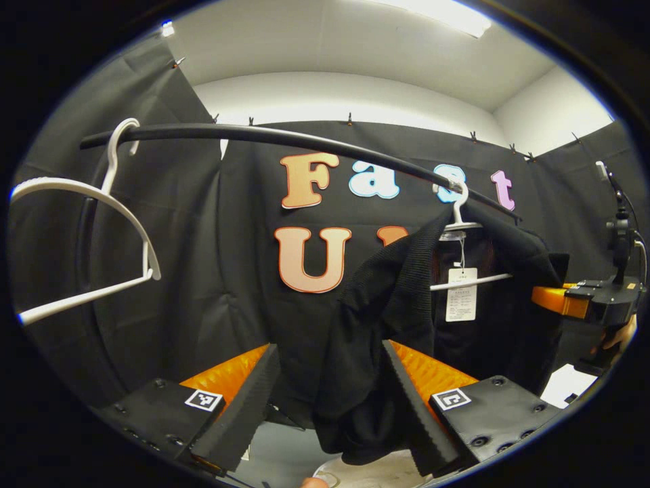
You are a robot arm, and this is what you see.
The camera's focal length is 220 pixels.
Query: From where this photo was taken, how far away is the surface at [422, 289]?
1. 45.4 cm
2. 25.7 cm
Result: 2
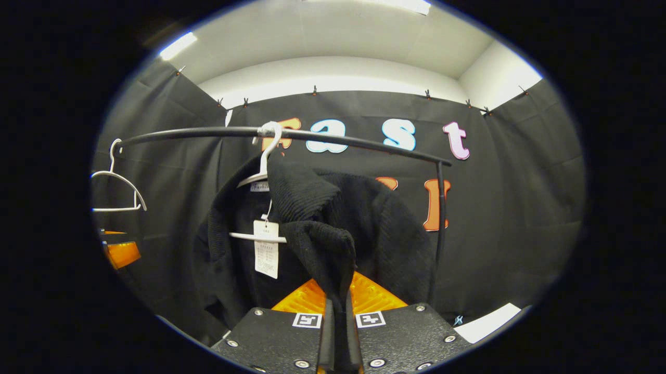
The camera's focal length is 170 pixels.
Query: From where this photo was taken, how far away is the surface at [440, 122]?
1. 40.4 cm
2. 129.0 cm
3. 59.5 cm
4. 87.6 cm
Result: 4
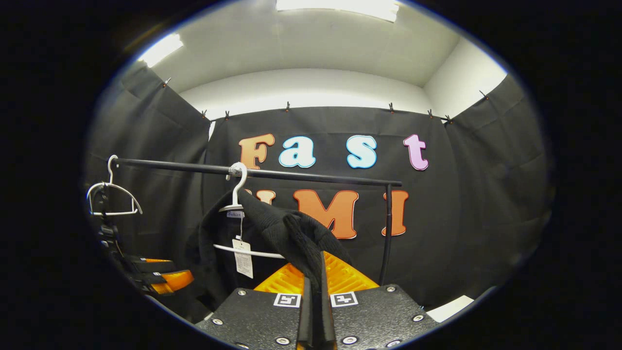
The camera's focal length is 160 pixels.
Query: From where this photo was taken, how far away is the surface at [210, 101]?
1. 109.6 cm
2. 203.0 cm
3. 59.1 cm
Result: 2
